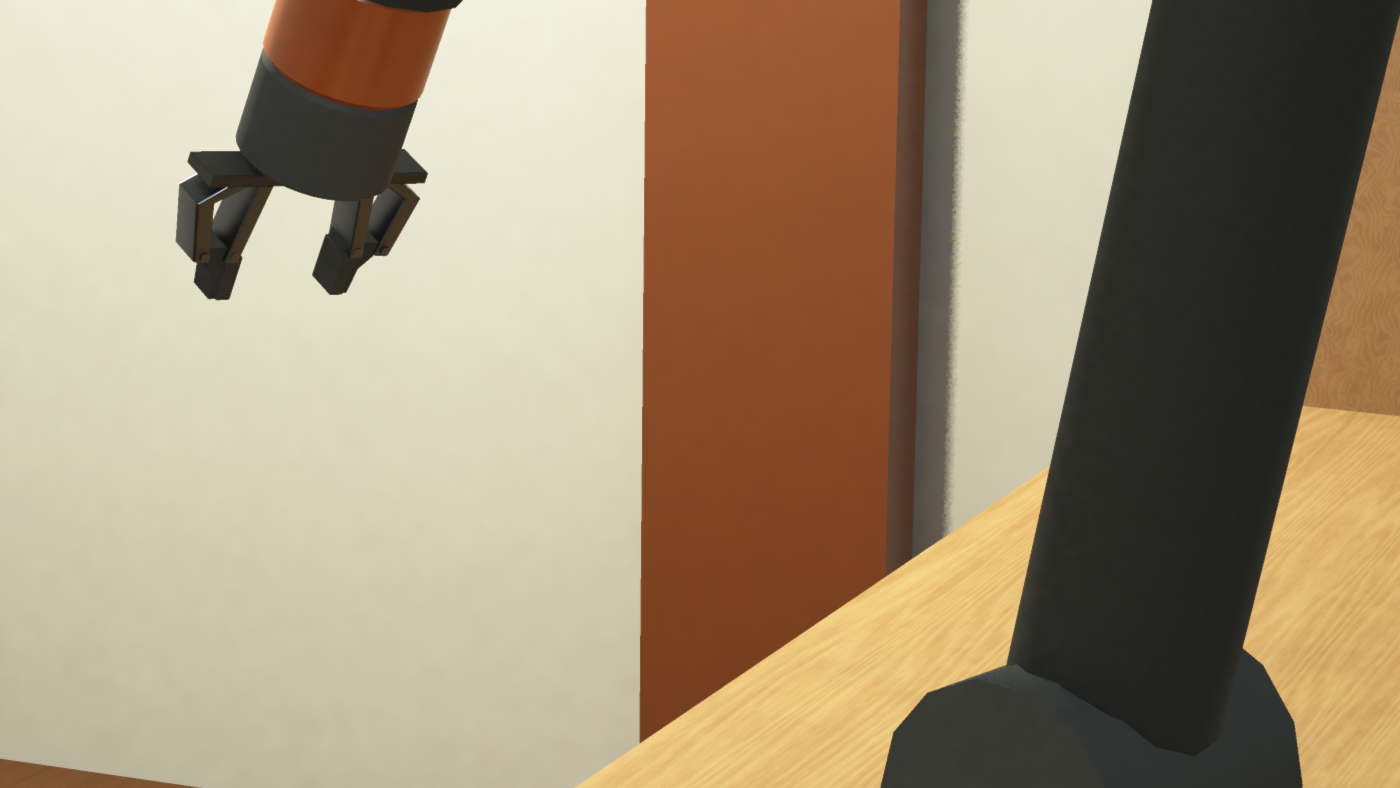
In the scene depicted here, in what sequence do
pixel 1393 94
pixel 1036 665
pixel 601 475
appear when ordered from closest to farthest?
pixel 1036 665, pixel 1393 94, pixel 601 475

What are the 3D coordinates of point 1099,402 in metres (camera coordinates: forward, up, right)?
(1.072, -0.003, 0.132)

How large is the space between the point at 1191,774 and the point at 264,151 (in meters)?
0.49

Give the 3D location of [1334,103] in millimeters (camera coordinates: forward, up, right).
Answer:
(1022, 92, 201)

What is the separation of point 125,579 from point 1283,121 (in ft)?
10.76

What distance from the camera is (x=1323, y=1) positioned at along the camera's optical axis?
100.6 cm

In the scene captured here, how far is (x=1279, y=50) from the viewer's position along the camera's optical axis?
3.319 ft

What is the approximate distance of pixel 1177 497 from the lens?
3.496 ft

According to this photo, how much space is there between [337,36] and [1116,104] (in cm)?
234.2

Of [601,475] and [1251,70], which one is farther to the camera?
[601,475]

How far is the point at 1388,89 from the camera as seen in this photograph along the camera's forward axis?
2.35m

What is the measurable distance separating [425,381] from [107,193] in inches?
18.91

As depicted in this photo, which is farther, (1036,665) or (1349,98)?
(1036,665)

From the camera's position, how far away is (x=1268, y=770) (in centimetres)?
113.9

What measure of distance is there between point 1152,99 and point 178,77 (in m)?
3.05

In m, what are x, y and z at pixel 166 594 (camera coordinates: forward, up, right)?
(4.133, -0.256, -0.682)

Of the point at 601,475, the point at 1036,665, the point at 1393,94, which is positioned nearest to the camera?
the point at 1036,665

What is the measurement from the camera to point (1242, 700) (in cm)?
114.0

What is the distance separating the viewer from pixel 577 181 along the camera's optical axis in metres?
3.82

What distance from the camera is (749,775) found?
160.4 cm

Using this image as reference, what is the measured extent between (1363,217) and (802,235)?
4.301ft

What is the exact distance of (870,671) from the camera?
5.813 ft

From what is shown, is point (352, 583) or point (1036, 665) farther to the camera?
point (352, 583)
